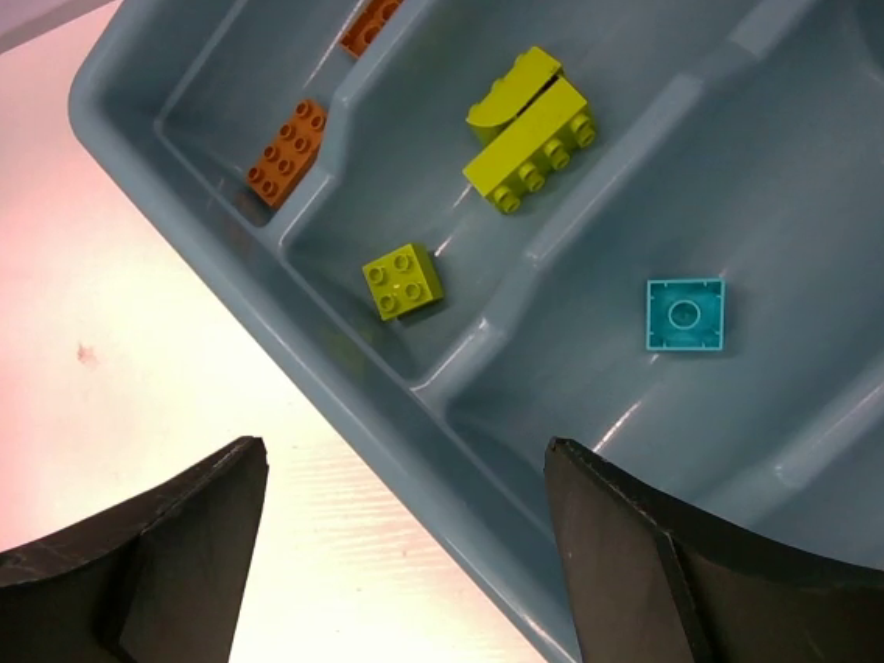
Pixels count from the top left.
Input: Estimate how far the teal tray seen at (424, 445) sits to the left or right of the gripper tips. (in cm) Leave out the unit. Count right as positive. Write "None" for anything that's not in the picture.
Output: +0.9
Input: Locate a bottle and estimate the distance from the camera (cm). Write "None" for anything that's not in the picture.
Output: None
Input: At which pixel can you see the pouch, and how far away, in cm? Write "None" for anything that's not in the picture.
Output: None
